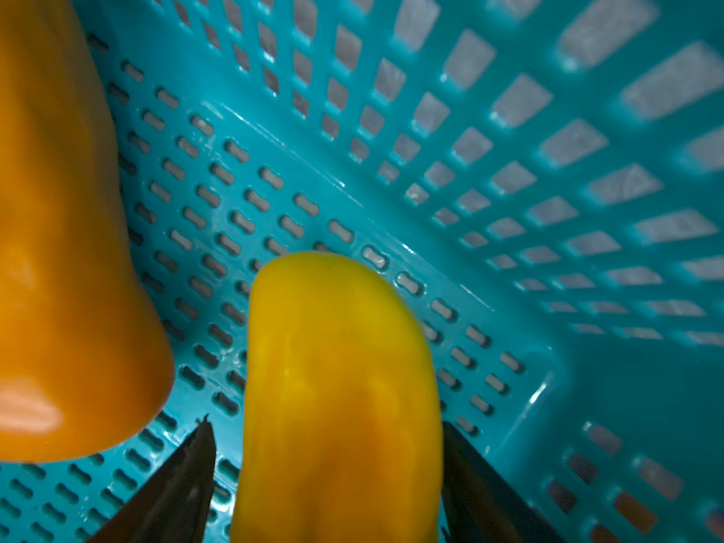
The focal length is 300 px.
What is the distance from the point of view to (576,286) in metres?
0.09

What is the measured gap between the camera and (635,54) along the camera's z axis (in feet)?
0.15

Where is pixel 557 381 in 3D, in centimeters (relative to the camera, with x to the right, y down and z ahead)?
(6.8, 3.6, 11.9)

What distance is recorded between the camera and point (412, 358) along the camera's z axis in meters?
0.07

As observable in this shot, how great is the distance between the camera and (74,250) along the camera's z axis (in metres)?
0.07

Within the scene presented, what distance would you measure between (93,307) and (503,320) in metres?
0.13

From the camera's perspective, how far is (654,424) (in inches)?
3.79

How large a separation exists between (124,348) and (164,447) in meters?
0.06

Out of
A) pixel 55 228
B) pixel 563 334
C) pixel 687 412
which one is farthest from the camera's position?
pixel 563 334

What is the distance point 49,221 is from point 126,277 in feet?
0.07

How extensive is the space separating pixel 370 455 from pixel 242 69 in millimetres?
108

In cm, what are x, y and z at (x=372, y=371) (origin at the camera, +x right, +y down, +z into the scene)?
(0.2, 2.0, 6.7)

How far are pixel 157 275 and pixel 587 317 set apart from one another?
0.14 m

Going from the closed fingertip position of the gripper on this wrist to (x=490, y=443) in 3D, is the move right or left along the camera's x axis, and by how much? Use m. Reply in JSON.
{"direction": "right", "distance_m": 0.057}

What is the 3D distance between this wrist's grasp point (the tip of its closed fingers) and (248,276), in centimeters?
5.7

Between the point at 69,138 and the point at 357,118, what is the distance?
0.243ft

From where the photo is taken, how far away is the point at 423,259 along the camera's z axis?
113mm

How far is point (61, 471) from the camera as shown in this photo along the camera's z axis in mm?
103

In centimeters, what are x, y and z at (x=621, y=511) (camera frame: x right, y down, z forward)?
(6.9, 6.0, 9.3)

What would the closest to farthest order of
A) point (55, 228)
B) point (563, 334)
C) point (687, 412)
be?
point (55, 228), point (687, 412), point (563, 334)

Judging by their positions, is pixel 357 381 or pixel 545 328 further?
pixel 545 328

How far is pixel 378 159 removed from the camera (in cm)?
9.3

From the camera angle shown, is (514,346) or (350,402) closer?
(350,402)

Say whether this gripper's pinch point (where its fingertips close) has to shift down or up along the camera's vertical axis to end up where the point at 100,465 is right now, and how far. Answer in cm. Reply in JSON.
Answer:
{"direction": "down", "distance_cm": 2.0}

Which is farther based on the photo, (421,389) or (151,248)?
(151,248)

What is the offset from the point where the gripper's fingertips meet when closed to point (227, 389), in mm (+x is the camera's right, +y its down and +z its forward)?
(-39, -8, 12)

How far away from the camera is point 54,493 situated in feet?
0.34
